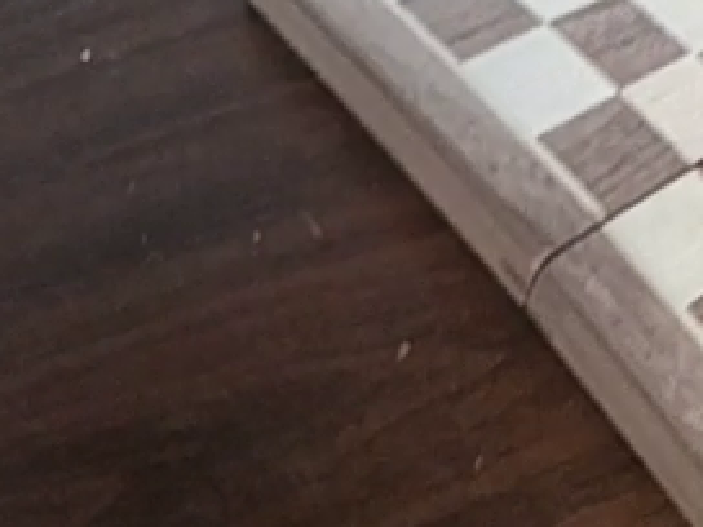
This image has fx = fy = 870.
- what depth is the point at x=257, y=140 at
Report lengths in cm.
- 24.6 cm.
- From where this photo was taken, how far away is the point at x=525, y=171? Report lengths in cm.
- Roughly 20.9 cm from the viewpoint.
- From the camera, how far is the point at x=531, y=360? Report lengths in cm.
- Around 21.2 cm.
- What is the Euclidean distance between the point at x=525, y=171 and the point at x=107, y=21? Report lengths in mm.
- My estimate is 149 mm.
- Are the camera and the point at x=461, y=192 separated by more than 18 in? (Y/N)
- N
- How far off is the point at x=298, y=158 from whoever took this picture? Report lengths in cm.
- It's about 24.2 cm away.
